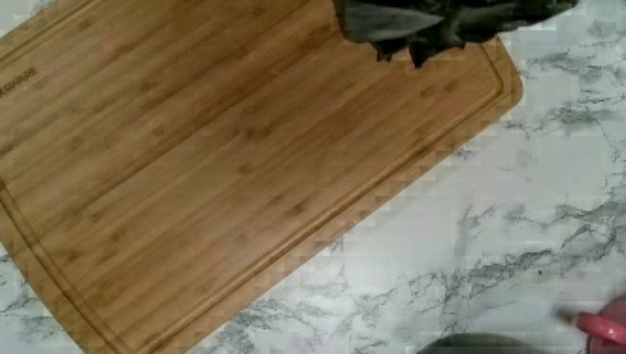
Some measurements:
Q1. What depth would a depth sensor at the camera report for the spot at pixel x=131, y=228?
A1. 455 mm

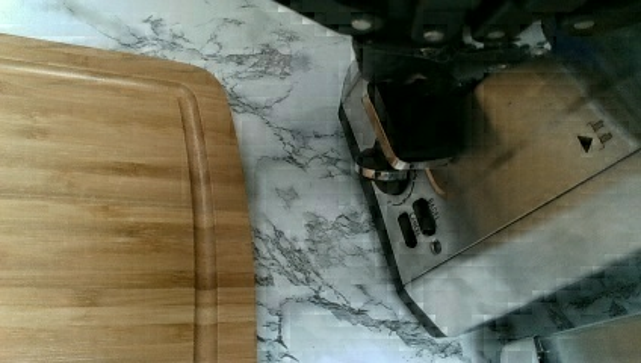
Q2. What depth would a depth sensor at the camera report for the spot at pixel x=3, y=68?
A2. 217 mm

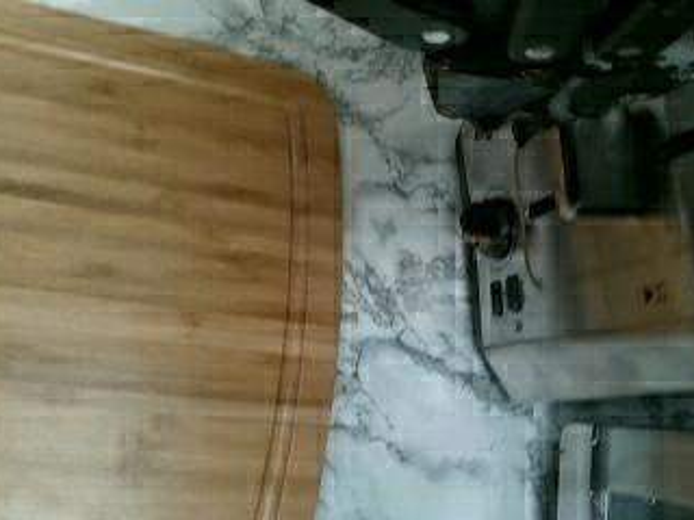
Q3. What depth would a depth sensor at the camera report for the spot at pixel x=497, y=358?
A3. 310 mm

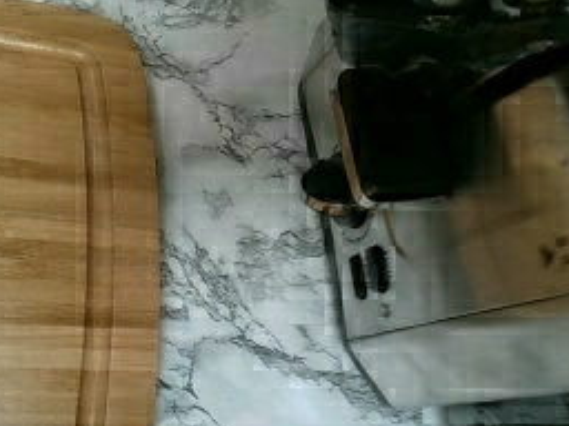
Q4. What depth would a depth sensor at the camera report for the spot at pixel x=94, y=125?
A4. 261 mm

